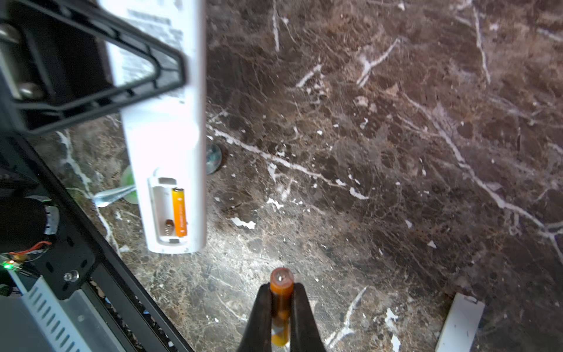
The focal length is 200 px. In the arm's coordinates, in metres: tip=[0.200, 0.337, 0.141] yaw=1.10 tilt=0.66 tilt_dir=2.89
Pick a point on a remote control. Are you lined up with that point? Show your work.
Remote control: pixel (164, 128)
Where the gripper would land if lowered straight down: (276, 294)
Offset right in the picture ≈ -0.072 m
Offset up in the picture ≈ 0.087 m
Picture right, in the arm's axes = (cos(yaw), sin(yaw)) = (cos(1.10), sin(1.10)) = (0.454, 0.891)
Picture up, in the arm's axes = (-sin(yaw), cos(yaw)) = (-0.891, 0.454)
Move = offset right · picture right + offset up · picture up = -0.072 · (0.454, 0.891) + 0.087 · (-0.891, 0.454) = (-0.110, -0.025) m
Target = tip + move = (0.200, 0.337) + (-0.110, -0.025) = (0.090, 0.312) m
Distance to move = √((-0.110)² + (-0.025)²) = 0.113 m
Lined up (within 0.02 m)? 0.113 ≥ 0.02, so no
